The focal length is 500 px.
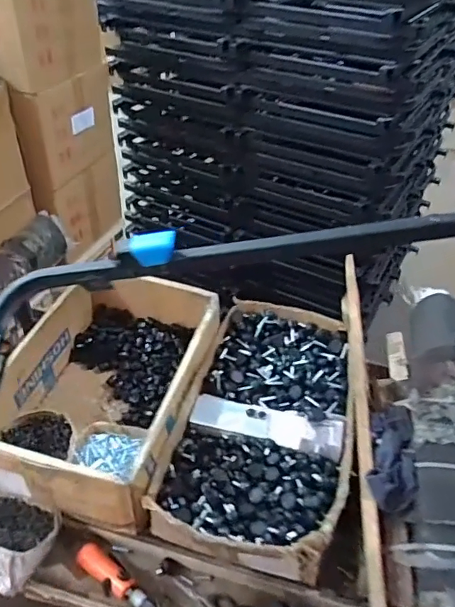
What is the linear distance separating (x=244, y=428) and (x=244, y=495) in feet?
0.46

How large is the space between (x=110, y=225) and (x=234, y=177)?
465 millimetres

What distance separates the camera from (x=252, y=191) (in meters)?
1.78

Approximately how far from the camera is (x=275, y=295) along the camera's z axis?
194.0cm

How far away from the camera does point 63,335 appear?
117.8 cm

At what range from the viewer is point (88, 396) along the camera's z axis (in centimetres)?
116.0

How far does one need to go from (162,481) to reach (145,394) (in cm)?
25.8

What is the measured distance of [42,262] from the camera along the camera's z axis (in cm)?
131.4

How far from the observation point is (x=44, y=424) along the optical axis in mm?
1006

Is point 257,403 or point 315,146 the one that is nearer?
point 257,403

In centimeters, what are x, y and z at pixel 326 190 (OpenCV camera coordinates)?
(32.4, -37.1, 164.7)

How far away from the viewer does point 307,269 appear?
1840mm

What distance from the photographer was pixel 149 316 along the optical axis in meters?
1.27

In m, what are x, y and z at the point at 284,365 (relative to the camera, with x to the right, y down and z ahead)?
(0.130, 0.143, 1.141)

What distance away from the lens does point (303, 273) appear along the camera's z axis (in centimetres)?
185.6

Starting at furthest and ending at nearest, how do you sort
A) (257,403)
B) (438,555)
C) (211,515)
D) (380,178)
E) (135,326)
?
(380,178) → (135,326) → (257,403) → (211,515) → (438,555)

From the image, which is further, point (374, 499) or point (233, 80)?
point (233, 80)

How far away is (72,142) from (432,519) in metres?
1.27

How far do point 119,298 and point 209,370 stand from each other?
0.33 m

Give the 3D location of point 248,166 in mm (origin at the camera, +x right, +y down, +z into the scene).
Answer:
(74, -477, 1751)

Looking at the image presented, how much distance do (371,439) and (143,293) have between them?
0.65 metres

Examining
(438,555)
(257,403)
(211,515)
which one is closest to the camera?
(438,555)
